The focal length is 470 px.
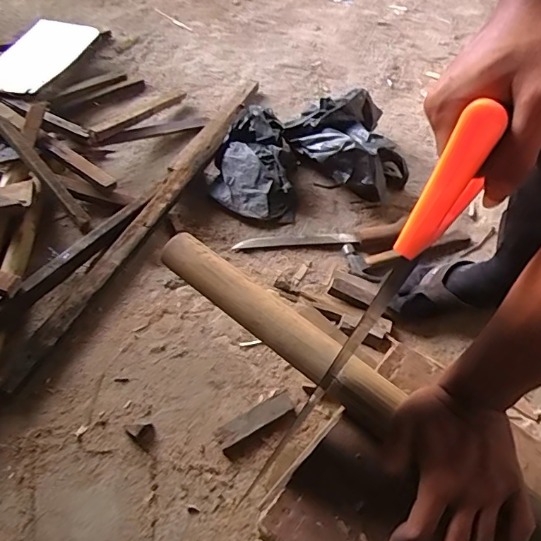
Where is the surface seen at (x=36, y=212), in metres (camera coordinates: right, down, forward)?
(-0.428, -0.105, 0.853)

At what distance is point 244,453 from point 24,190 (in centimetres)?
62.4

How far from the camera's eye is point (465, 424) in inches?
14.43

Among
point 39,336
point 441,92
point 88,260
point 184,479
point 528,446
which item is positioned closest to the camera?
point 441,92

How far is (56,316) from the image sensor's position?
0.745 meters

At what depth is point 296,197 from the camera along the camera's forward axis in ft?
3.117

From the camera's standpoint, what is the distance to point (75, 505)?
0.618 meters

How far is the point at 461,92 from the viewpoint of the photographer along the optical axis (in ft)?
0.857

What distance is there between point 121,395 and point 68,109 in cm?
69.4

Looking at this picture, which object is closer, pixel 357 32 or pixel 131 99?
pixel 131 99

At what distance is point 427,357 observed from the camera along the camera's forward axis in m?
0.761

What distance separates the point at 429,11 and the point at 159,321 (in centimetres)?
126.4

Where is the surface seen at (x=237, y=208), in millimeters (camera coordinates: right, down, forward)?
(-66, -124, 938)

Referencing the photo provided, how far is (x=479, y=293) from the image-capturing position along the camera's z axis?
30.21 inches

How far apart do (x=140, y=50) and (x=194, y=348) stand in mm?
990

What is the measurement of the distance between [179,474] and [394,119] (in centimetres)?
91.7

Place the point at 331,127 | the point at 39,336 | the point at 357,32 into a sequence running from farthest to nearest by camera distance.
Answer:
the point at 357,32
the point at 331,127
the point at 39,336

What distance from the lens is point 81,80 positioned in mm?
1164

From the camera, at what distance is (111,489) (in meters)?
0.627

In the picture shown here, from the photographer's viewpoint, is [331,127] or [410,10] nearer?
[331,127]

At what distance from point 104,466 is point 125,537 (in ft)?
0.318

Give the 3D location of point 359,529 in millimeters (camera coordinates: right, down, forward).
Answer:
(75, 218, 394)

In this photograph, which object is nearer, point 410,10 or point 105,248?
point 105,248
